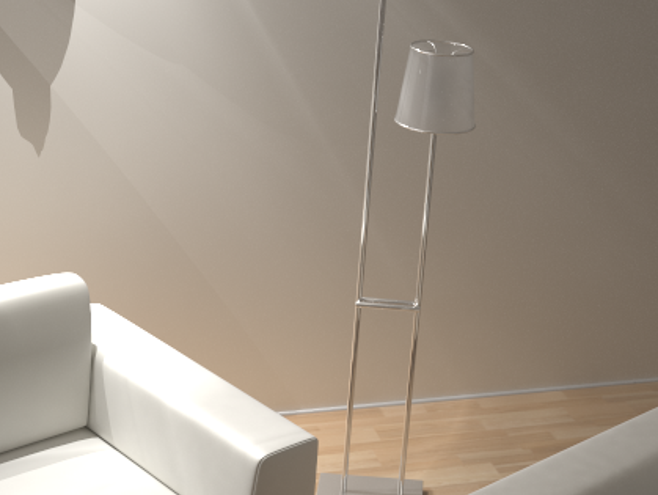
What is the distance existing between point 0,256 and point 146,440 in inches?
37.1

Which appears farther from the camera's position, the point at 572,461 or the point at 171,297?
the point at 171,297

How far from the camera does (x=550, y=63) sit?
4138mm

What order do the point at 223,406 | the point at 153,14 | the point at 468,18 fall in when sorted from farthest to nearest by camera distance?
the point at 468,18 → the point at 153,14 → the point at 223,406

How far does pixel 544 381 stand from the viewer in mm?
4564

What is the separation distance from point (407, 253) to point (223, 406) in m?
1.25

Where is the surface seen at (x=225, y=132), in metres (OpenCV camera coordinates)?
(-0.29, -0.33, 3.95)

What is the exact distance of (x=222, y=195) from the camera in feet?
13.2

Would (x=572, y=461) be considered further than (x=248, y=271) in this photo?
No

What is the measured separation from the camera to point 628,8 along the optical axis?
13.6 ft

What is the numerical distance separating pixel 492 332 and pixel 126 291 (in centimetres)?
117

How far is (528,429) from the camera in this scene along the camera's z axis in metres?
4.32

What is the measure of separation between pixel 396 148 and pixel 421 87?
2.46ft

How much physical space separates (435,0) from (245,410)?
1.45 m

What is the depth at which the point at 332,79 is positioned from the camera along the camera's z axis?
397cm

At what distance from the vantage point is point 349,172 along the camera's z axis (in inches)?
161

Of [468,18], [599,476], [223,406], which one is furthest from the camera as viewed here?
[468,18]

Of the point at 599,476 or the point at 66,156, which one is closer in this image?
the point at 599,476

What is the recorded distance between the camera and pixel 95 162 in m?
3.89

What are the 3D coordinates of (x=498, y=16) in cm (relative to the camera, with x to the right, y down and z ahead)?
(50, -69, 404)

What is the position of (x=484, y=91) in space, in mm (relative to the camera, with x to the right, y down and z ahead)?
(469, -470, 4119)

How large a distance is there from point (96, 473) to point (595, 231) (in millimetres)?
1904

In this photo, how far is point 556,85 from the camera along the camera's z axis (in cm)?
417
